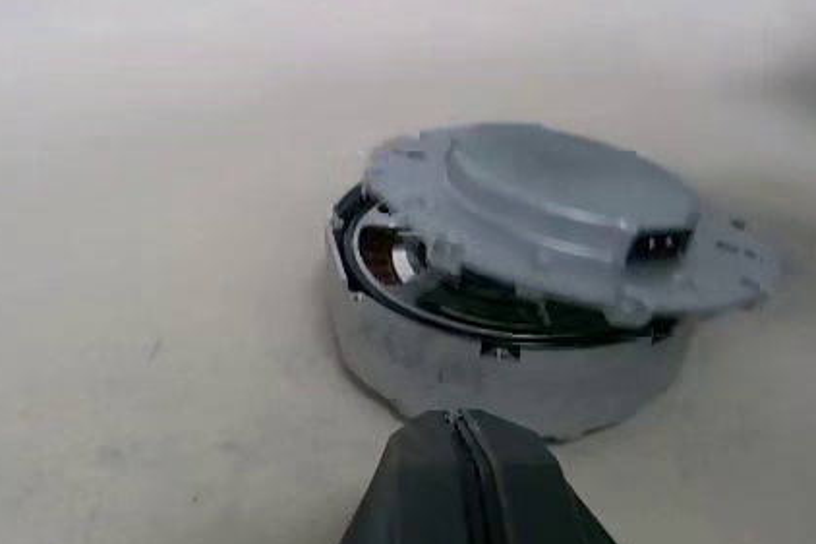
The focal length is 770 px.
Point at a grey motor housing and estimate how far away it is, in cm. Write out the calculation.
Pixel: (528, 272)
Edges: (328, 247), (727, 311)
Apparent size = sqrt((727 - 328)^2 + (311 - 247)^2) = 404 px
True size ≈ 8.5 cm
Depth = focal length * true size / apparent size = 770 * 8.5 / 404 = 16.2 cm
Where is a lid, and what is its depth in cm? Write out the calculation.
Pixel: (557, 213)
Edges: (368, 163), (775, 281)
Apparent size = sqrt((775 - 368)^2 + (281 - 163)^2) = 424 px
True size ≈ 9.1 cm
Depth = focal length * true size / apparent size = 770 * 9.1 / 424 = 16.5 cm
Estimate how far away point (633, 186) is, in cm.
16.1
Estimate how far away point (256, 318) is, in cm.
19.9
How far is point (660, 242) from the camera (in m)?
0.151
